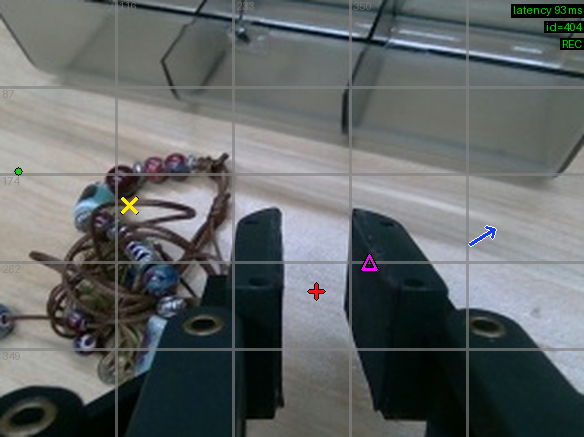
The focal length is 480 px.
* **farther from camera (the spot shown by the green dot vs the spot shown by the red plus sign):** The spot shown by the green dot
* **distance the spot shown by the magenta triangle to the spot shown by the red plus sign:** 2.0 inches
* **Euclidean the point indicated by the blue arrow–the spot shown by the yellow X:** 4.3 inches
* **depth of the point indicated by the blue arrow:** 5.5 inches
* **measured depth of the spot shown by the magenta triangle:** 3.3 inches
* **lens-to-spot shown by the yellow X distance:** 5.8 inches
